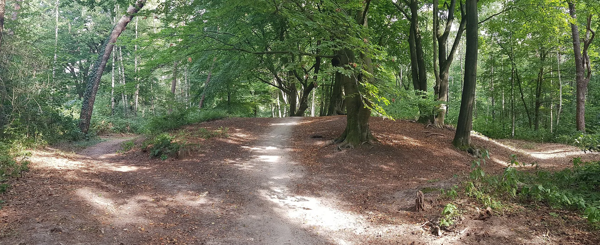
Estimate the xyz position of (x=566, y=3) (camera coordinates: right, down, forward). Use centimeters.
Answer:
(1167, -522, 1298)

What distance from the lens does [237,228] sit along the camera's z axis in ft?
16.8

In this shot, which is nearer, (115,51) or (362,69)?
(362,69)

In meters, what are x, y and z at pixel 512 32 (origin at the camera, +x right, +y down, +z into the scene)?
(12.12, -5.15, 16.91)

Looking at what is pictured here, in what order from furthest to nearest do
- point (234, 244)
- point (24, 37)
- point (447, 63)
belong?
1. point (447, 63)
2. point (24, 37)
3. point (234, 244)

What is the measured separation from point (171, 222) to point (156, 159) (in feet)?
17.8

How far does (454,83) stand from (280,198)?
117 feet

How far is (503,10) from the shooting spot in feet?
43.1

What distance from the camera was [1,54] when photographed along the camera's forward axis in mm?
8719

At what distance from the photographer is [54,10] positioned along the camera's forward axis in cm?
2525

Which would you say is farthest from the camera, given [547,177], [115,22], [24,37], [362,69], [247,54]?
[115,22]

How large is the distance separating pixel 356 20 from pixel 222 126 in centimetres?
768

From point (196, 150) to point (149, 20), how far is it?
22.7m

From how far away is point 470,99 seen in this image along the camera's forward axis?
408 inches

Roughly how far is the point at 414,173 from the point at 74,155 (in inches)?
422

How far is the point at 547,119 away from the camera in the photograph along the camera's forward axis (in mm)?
24125

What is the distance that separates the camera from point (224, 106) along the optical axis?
23.0m

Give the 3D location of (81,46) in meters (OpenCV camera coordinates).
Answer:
(-20.28, -7.02, 27.53)

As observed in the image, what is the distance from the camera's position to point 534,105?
24.0 meters

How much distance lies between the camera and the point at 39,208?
4.67 metres

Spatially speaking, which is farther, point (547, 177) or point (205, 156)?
point (205, 156)

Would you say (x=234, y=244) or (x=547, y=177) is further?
(x=547, y=177)

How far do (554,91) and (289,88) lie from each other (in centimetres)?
1847
